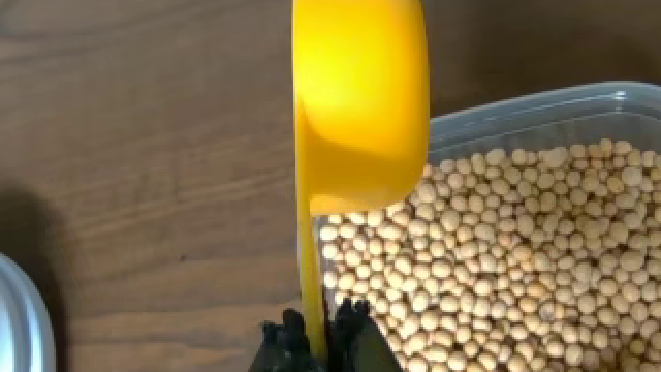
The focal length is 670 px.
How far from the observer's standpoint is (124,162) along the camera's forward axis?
1.242ft

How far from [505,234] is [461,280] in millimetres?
25

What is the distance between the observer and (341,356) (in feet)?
0.286

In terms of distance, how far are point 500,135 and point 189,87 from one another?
195 mm

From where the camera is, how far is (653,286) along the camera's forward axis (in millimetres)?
253

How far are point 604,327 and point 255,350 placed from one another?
15.7 cm

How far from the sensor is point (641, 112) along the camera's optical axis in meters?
0.249

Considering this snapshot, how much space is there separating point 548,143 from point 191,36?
22.4 cm

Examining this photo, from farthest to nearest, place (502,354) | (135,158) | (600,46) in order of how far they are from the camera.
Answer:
(135,158)
(600,46)
(502,354)

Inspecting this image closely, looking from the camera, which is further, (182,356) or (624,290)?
(182,356)

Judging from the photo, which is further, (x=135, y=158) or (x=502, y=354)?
(x=135, y=158)

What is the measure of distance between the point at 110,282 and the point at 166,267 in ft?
0.108

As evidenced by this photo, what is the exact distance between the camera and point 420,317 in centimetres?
25.2

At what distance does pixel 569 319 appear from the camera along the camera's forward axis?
255mm

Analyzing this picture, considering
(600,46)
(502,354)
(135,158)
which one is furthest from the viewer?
(135,158)

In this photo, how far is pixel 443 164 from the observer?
0.882ft

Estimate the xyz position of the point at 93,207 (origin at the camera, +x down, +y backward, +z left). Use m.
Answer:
(0.012, -0.374, 0.133)

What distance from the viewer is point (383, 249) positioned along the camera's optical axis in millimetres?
260

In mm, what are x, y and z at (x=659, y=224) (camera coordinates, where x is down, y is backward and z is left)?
(14, -258, -124)

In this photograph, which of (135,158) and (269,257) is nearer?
(269,257)

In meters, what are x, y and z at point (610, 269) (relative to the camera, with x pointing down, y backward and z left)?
(0.031, -0.256, -0.104)

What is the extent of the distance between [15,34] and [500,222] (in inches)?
13.46

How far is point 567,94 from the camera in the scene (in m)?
0.250
